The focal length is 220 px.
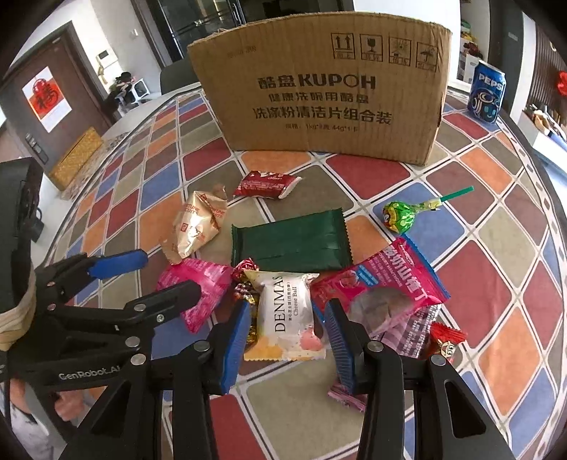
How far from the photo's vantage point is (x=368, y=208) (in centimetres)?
17.7

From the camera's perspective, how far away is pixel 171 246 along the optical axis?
0.551ft

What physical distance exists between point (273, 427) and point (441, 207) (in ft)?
0.717

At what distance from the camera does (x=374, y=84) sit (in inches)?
5.46

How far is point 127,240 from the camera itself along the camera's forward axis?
8.90 inches

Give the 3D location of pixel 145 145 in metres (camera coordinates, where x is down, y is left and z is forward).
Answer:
(-0.189, 0.298, 0.387)

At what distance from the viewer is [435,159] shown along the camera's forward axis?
196mm

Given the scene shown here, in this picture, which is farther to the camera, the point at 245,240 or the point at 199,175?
the point at 199,175

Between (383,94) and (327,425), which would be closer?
(327,425)

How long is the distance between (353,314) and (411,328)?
41 millimetres

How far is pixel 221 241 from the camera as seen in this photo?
0.625 ft

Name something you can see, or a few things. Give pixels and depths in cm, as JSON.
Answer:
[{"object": "cardboard box", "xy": [320, 97], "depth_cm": 16.8}]

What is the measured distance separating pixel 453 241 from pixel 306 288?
0.129 metres

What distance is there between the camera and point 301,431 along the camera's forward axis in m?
0.095

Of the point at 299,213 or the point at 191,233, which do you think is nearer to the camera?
the point at 191,233

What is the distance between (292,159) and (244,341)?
19.0 centimetres

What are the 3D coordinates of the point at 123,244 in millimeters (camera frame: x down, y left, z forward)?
(14, 201, 225)

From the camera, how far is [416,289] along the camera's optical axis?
107 mm
